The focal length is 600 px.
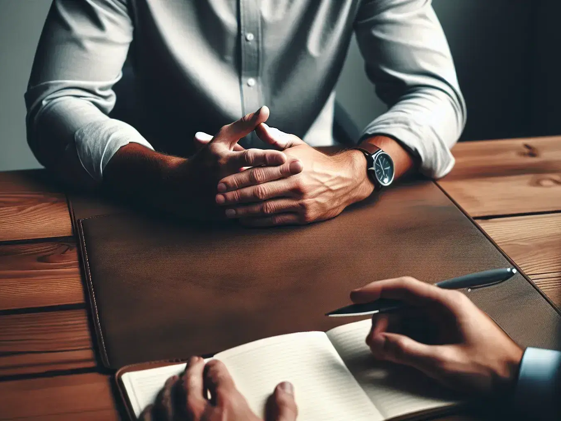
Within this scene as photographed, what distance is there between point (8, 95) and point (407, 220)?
70.5 inches

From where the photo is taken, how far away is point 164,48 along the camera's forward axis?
132cm

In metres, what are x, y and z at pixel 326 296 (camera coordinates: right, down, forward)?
(0.05, 0.10, 0.71)

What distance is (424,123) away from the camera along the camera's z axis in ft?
3.73

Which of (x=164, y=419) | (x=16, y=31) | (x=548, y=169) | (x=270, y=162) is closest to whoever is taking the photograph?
(x=164, y=419)

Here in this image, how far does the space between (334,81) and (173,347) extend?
98cm

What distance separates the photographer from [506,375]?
548mm

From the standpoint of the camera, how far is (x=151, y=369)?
588 millimetres

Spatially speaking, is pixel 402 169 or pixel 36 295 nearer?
pixel 36 295

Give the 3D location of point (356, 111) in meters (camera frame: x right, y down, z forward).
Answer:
(0.32, -0.41, 2.50)

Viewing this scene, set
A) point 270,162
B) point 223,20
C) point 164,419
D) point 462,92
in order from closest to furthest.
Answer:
point 164,419 → point 270,162 → point 223,20 → point 462,92

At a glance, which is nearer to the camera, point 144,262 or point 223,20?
point 144,262

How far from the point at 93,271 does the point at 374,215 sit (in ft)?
1.36

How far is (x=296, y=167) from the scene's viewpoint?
0.92 metres

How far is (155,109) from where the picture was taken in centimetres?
144

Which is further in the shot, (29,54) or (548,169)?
(29,54)

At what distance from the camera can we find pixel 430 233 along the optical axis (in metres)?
0.86

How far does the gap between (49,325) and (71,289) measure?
3.0 inches

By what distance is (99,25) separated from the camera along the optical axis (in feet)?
3.92

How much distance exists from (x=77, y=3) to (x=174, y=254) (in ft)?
2.12

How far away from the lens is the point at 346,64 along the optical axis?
7.82ft

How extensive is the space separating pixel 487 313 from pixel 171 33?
0.94 m

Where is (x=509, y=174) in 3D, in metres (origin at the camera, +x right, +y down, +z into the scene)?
(0.41, -0.06, 1.08)
